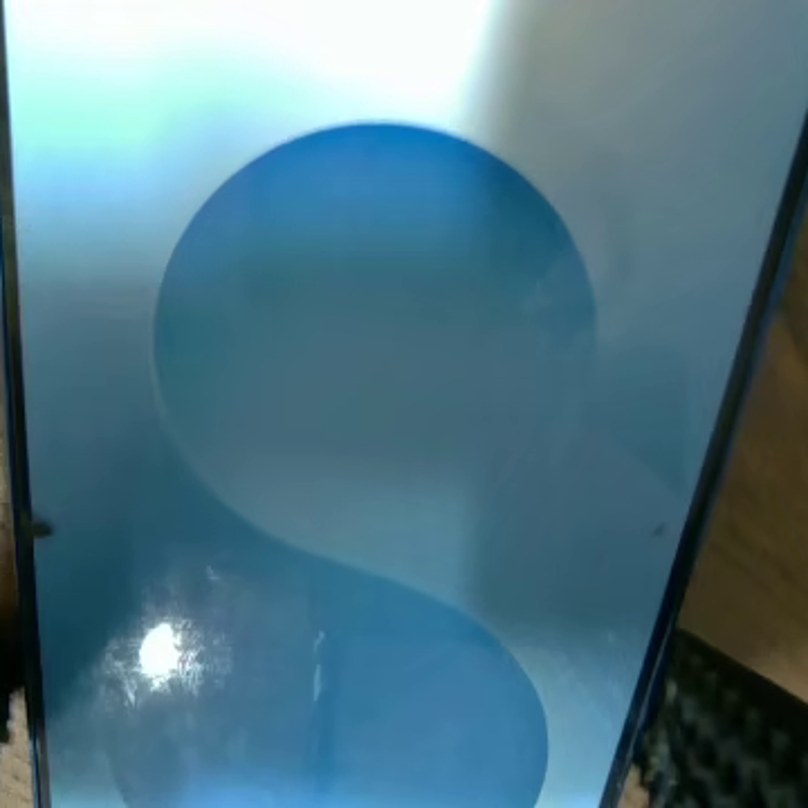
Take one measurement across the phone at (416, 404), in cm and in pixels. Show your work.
True span ≈ 8.4 cm
Opposite edges: (7, 404), (739, 404)
Apparent span = 739 - 7 = 732 px
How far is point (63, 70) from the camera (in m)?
0.071
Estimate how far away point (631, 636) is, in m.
0.091
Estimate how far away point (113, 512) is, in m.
0.087
